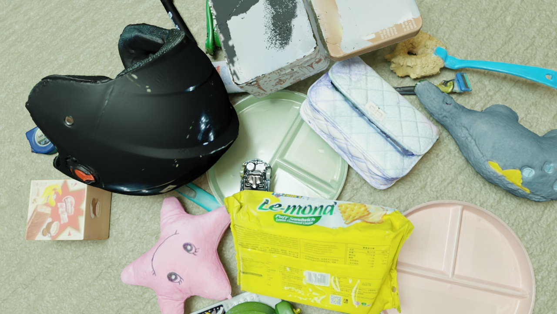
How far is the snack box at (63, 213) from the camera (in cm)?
63.9
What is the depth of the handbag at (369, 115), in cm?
60.3
